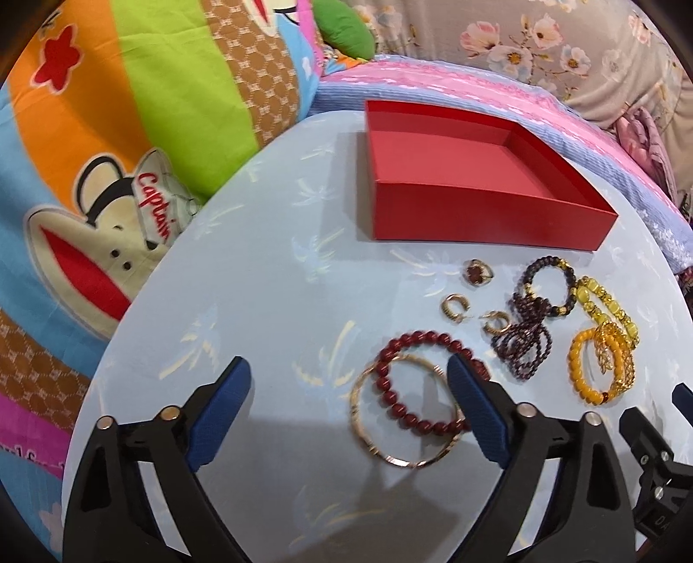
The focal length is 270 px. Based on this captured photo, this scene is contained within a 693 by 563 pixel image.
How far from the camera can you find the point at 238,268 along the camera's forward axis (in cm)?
17.8

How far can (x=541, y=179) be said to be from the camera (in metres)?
0.261

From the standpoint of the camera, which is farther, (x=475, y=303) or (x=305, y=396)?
(x=475, y=303)

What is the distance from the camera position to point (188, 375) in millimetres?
129

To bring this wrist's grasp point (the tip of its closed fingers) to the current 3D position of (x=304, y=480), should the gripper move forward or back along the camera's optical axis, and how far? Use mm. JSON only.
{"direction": "back", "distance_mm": 32}

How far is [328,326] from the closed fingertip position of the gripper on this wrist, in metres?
0.024

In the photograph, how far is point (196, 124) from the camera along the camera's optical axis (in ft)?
0.701

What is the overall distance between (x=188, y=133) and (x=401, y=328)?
273 millimetres

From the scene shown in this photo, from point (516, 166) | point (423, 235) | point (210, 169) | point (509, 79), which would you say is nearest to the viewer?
point (423, 235)

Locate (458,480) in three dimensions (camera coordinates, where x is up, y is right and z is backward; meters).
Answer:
(-0.096, 0.054, -0.093)

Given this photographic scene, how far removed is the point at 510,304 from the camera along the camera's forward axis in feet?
0.511

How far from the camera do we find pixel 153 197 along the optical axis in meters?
0.216

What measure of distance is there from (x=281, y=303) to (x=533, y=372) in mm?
158

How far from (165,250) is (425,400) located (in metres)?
0.266

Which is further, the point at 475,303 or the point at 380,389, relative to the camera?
the point at 475,303

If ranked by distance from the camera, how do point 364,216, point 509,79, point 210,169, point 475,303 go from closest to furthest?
point 475,303 < point 364,216 < point 210,169 < point 509,79

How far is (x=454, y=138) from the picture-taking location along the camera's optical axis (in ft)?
1.071

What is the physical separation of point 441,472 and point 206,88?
379 millimetres

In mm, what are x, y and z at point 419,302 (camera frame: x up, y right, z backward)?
(-13, 45, -159)

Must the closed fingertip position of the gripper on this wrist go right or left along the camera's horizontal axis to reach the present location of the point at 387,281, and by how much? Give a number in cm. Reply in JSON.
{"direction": "right", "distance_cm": 2.7}

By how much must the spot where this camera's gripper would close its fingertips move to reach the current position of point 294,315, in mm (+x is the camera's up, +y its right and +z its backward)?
(15, -30, -24)

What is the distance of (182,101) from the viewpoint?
18.7 centimetres

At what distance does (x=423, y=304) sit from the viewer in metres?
0.158

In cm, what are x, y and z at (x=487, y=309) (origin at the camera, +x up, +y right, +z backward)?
(-1.8, 9.1, -15.4)

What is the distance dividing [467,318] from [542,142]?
11.43 inches

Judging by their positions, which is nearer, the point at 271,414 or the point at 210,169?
the point at 271,414

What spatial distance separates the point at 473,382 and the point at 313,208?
183 millimetres
